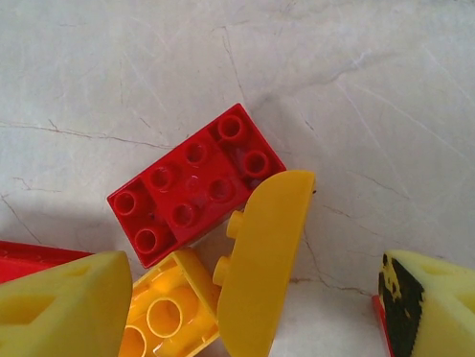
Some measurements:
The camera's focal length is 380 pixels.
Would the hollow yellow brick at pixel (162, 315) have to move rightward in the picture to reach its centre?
Yes

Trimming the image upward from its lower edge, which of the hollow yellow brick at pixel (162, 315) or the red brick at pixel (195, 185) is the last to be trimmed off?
The red brick

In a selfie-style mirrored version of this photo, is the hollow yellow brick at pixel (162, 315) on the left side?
No

